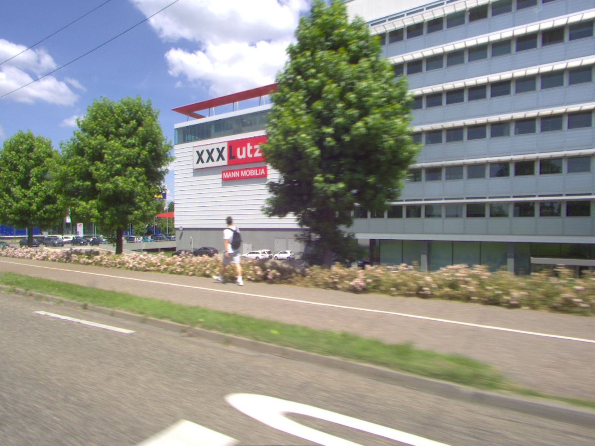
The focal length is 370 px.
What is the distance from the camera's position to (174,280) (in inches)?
416

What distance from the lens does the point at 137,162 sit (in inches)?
658

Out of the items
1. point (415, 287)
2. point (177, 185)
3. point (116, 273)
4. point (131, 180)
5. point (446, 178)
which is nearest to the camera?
point (415, 287)

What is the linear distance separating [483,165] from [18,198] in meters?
37.4

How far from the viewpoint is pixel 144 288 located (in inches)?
351

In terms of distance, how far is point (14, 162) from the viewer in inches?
907

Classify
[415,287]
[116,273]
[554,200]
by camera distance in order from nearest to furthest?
1. [415,287]
2. [116,273]
3. [554,200]

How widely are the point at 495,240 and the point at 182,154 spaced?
6175 cm

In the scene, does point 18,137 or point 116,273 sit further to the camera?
point 18,137

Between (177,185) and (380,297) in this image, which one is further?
(177,185)

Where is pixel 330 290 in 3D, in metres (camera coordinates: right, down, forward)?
(0.78, 1.56, 8.73)

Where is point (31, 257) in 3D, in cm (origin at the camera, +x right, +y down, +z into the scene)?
(-1531, 192, 2005)

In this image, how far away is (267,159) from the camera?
422 inches

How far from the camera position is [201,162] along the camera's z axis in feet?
238

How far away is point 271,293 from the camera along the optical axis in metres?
8.36

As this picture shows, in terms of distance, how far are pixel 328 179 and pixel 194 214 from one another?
68.9 metres

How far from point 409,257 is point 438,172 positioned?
8665 mm

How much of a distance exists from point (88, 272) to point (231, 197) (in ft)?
189

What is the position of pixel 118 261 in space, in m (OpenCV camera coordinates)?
(-7.40, 1.55, 14.66)

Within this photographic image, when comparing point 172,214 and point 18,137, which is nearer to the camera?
point 18,137

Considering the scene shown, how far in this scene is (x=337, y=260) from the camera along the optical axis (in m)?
10.8

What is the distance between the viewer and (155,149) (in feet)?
54.6

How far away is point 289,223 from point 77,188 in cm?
4787
